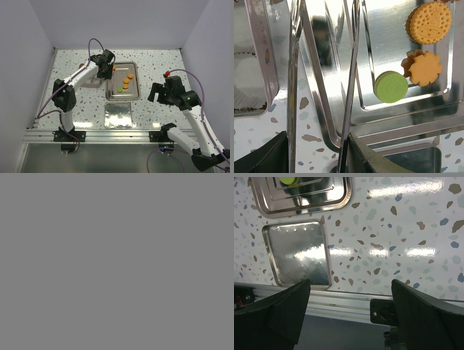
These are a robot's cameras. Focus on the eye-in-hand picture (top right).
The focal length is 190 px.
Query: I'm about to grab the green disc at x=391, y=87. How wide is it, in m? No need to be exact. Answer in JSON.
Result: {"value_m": 0.05}
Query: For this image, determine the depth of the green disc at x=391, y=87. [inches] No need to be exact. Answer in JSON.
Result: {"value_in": 10}
